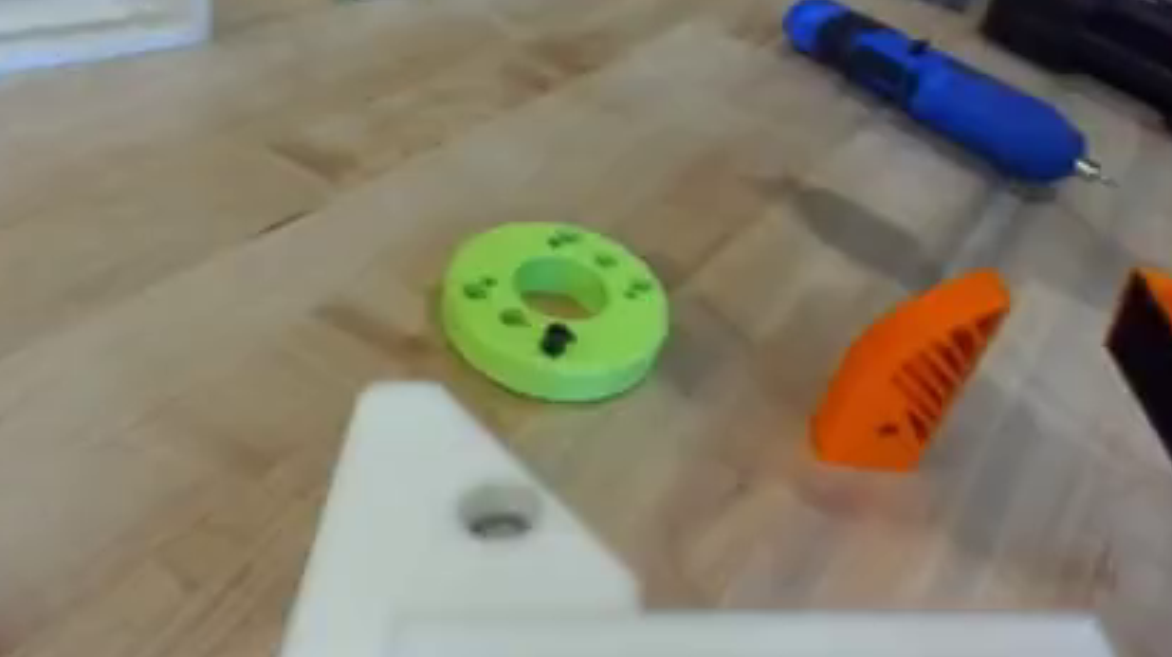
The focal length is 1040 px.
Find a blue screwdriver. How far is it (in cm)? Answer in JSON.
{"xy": [977, 112], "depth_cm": 61.0}
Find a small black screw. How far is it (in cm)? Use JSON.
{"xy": [561, 334], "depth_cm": 37.6}
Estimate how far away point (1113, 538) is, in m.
0.399
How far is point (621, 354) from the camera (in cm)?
38.2
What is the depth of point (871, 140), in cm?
61.4
